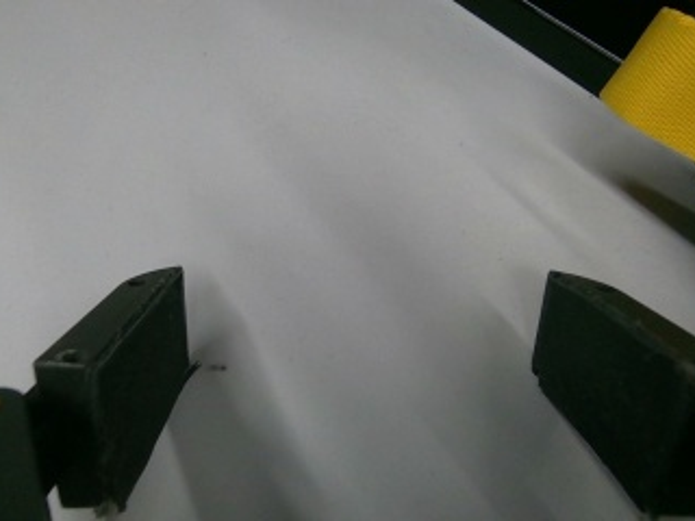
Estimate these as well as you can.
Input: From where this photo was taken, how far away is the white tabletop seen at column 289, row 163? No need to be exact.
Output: 13 cm.
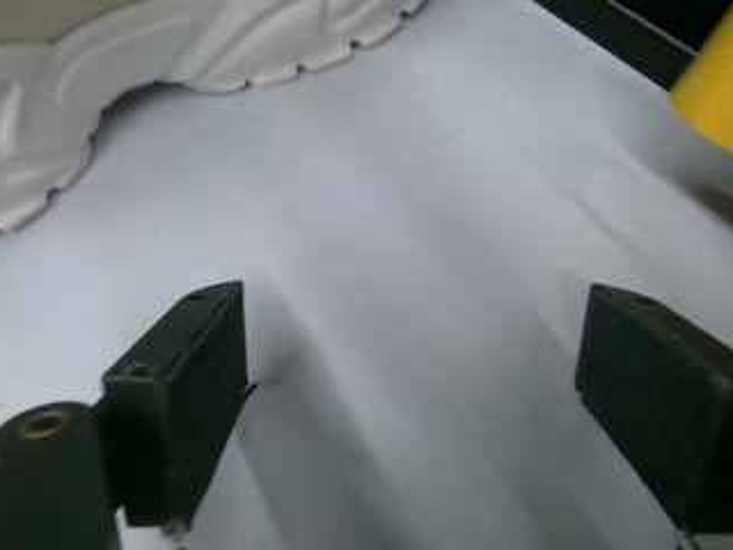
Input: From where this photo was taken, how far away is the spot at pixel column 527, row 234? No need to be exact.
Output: 12 cm.
